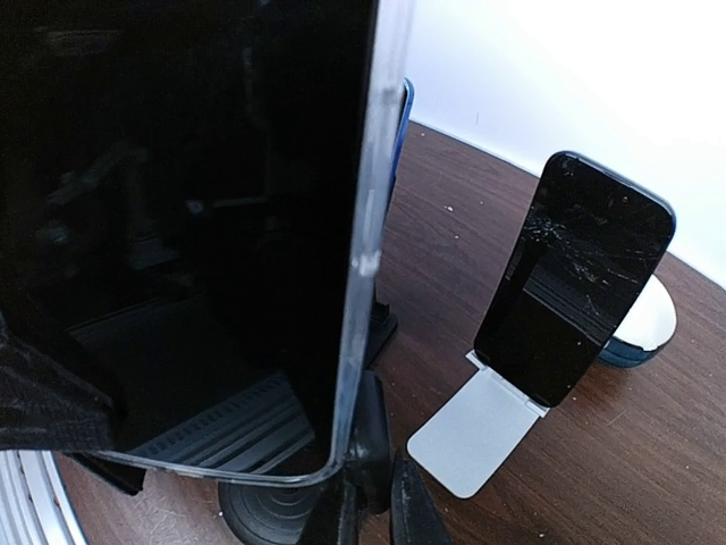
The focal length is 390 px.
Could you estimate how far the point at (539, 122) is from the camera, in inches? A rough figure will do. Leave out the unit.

21

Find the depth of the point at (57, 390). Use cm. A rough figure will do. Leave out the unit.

6

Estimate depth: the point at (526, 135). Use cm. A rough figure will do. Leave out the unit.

56

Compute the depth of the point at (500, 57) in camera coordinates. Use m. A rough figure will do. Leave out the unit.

0.52

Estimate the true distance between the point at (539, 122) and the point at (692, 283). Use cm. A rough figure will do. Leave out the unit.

33

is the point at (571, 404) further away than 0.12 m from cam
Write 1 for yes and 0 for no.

1

